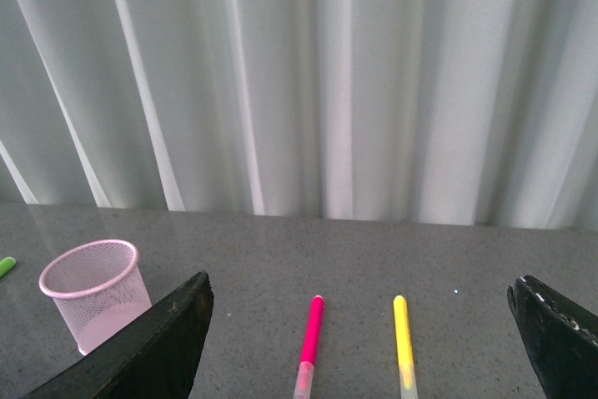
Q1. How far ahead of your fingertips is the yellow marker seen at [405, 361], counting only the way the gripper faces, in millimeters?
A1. 178 millimeters

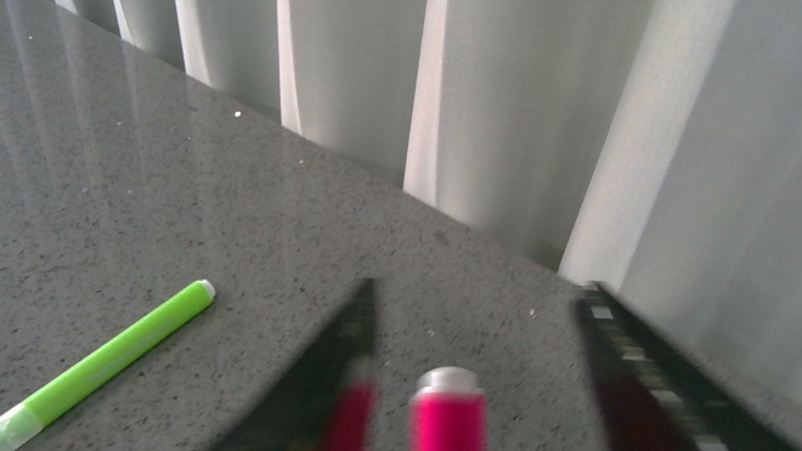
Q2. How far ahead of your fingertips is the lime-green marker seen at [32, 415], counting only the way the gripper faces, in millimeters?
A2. 88 millimeters

